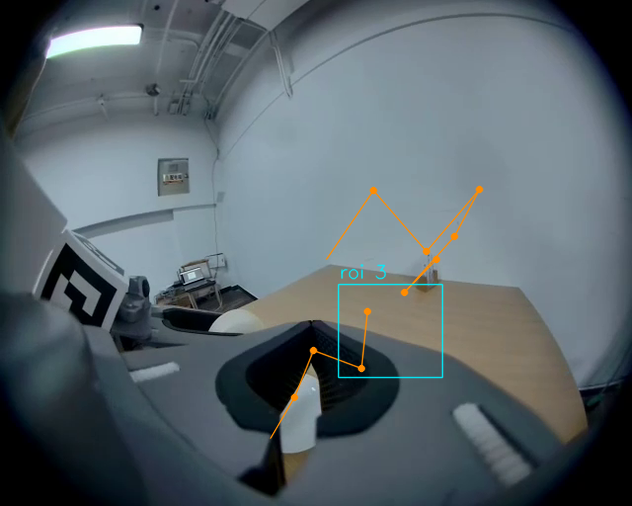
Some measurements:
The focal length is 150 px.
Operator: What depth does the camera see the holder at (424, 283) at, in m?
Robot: 0.471 m.
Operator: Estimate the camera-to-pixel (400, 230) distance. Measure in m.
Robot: 0.600 m.
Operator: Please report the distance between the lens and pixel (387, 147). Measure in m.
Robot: 0.538 m.
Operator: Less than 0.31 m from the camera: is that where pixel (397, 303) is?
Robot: No.
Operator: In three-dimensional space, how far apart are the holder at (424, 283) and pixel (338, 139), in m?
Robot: 0.782 m.
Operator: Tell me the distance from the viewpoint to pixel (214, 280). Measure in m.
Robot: 1.571 m.
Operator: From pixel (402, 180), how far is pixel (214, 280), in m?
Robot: 1.990 m.
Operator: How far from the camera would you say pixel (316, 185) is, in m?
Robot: 0.826 m.
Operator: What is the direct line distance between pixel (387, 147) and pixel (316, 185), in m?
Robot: 0.430 m.
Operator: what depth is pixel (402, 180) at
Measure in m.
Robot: 0.544 m.
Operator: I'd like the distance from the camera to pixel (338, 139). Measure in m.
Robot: 0.667 m.
